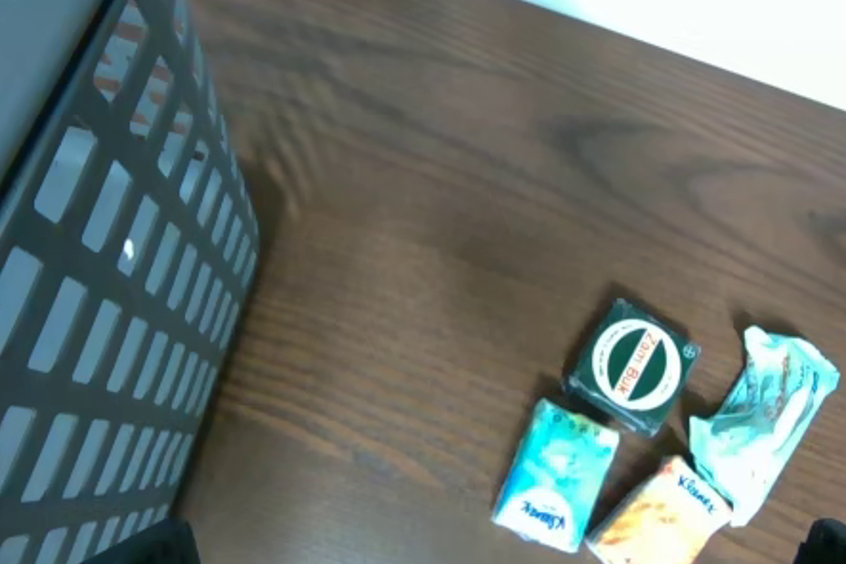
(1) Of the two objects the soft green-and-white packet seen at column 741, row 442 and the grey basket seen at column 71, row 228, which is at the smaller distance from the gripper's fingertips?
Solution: The grey basket.
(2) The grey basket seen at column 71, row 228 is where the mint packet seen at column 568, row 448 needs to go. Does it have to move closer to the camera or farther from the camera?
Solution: Closer.
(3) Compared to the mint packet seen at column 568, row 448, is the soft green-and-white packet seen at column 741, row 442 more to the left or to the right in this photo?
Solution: Right.
